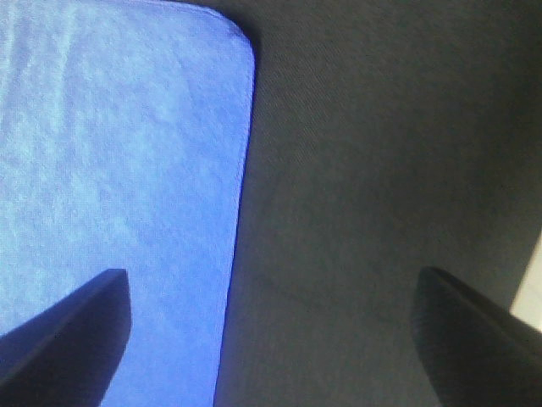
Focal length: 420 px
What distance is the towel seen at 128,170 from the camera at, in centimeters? about 31.6 cm
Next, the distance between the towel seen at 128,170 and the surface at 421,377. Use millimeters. about 255 mm
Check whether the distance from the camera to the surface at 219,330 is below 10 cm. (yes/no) no
